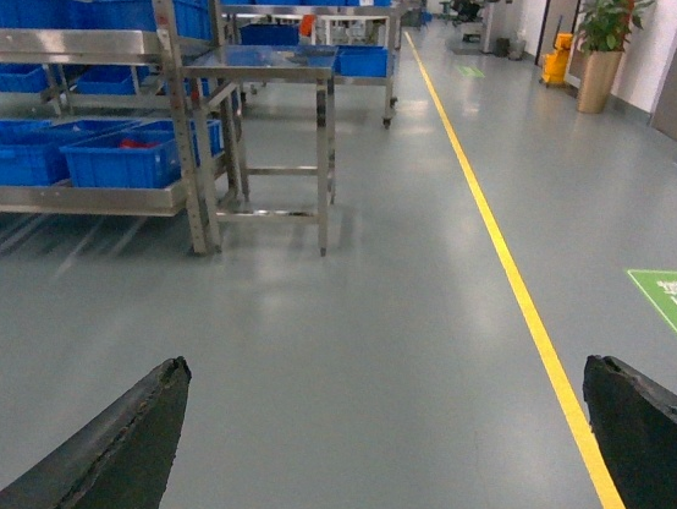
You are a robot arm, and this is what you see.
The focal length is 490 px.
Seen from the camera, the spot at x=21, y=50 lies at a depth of 162 centimeters.
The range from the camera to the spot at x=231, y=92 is 237 centimeters.
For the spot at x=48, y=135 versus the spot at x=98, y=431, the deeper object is the spot at x=48, y=135.
